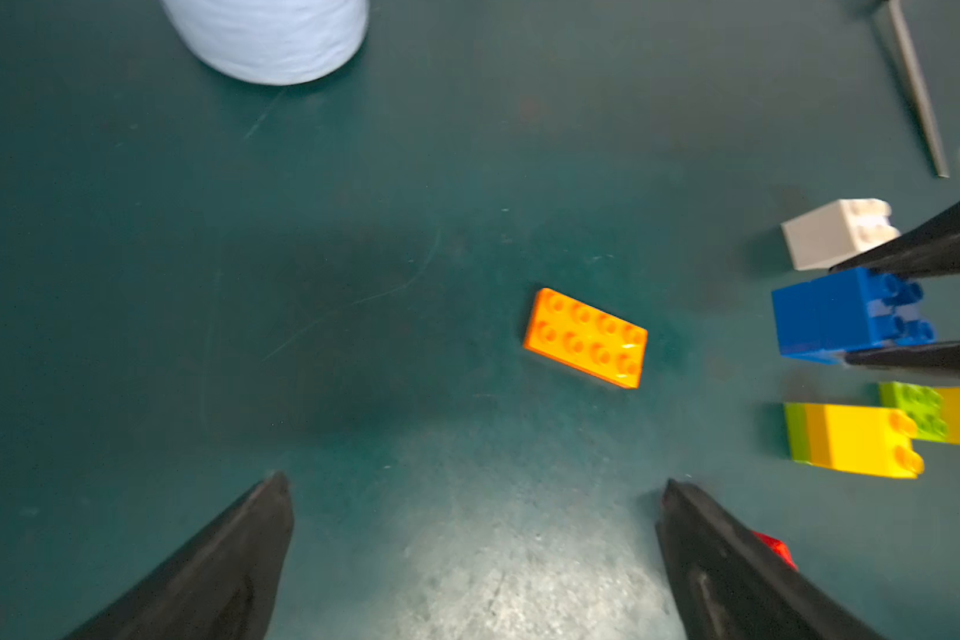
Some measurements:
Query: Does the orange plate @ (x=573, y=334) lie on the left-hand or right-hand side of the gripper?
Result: Looks like right.
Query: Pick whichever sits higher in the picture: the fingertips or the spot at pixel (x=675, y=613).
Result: In the picture, the fingertips appear higher than the spot at pixel (x=675, y=613).
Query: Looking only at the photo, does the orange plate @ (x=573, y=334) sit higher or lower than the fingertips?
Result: In the photo, the orange plate @ (x=573, y=334) appears higher than the fingertips.
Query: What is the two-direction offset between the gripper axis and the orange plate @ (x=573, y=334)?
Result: Move the gripper 2.0 inches right and 1.1 inches down.
